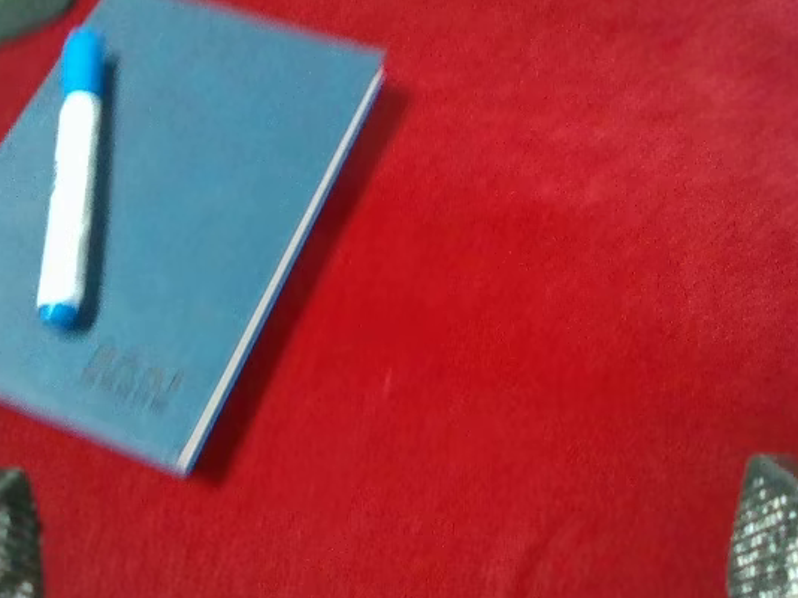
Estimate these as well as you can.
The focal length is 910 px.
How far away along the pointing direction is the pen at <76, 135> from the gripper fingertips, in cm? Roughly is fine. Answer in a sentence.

Counting only the direction the gripper points, the pen at <76, 135> is ahead of the jaw tips by 32 cm.

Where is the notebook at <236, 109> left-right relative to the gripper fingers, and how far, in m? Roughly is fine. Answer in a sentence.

Taken left-right from the claw, the notebook at <236, 109> is located 0.05 m to the left.

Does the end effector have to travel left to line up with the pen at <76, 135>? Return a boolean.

true

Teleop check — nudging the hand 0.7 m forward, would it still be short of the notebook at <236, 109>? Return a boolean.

false

